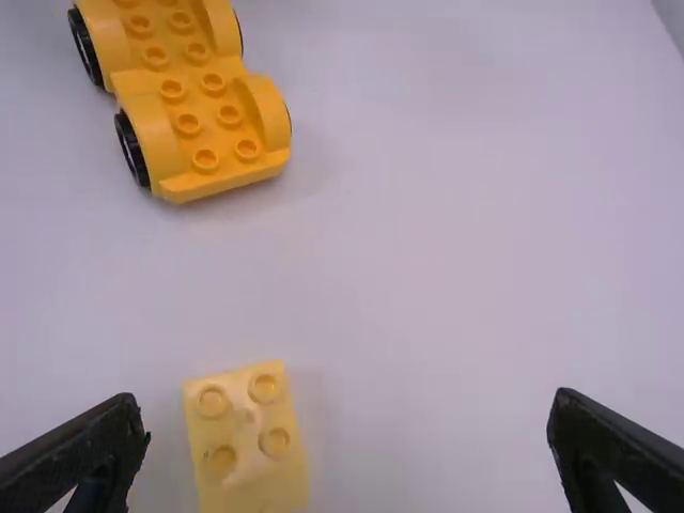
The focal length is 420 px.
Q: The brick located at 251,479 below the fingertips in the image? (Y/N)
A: Y
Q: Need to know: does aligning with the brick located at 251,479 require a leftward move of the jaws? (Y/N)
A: Y
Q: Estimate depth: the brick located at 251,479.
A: 12.2 centimeters
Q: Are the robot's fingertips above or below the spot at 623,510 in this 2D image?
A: above
